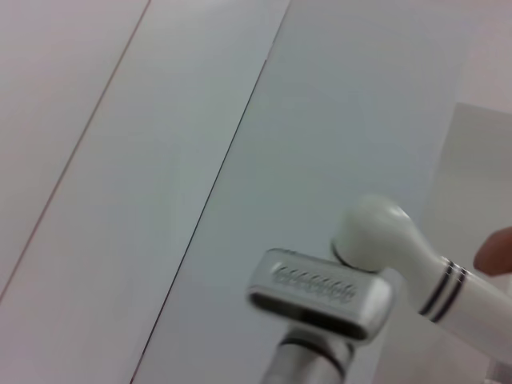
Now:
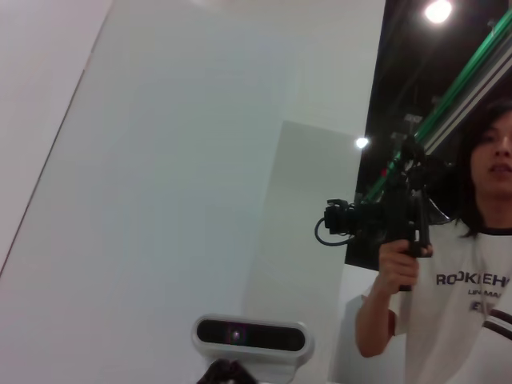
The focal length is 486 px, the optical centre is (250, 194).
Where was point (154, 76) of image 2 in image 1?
[327, 63]
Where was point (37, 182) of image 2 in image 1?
[223, 160]
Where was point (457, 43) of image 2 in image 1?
out of view
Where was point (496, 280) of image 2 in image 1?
out of view
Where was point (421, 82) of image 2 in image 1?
out of view
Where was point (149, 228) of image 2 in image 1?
[315, 205]
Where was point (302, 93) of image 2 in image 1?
[480, 73]
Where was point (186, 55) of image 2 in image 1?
[359, 42]
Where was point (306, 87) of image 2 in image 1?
[485, 67]
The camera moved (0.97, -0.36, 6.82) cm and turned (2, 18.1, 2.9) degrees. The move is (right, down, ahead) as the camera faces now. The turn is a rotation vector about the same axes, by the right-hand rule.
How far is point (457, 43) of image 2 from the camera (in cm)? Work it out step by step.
Same point in image 1: out of view, so can't triangulate
Depth ≈ 408.8 cm
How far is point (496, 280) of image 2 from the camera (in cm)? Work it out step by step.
Same point in image 1: out of view, so can't triangulate
Depth ≈ 101.9 cm
